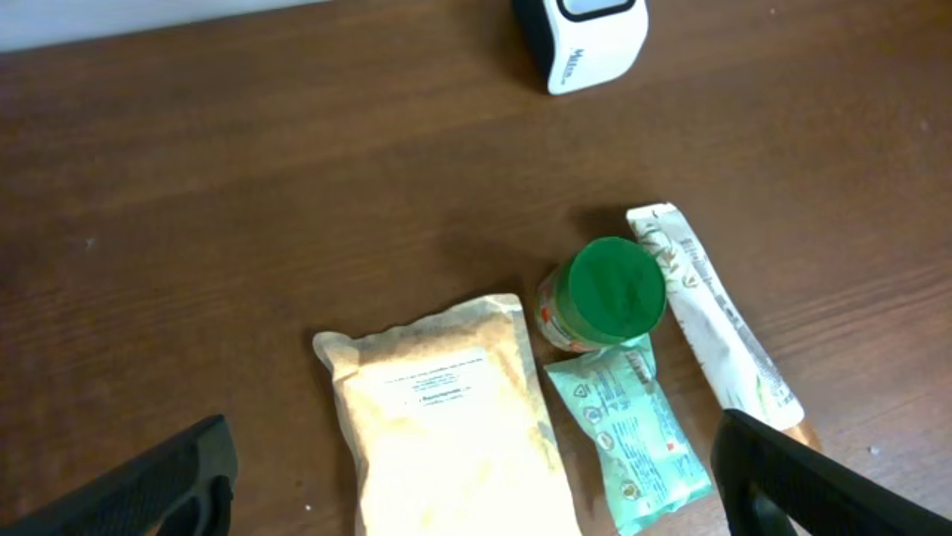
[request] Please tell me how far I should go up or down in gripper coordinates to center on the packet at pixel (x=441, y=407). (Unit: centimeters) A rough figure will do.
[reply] down 15 centimeters
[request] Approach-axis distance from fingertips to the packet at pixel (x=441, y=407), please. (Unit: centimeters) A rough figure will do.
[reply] roughly 18 centimeters
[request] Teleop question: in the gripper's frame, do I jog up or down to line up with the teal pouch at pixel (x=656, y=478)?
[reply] down
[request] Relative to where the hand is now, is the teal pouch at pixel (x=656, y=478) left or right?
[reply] right
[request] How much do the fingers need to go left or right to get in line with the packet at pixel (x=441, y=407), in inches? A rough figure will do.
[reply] left 1 inch
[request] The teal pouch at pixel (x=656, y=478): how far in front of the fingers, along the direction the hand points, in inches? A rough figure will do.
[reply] roughly 6 inches
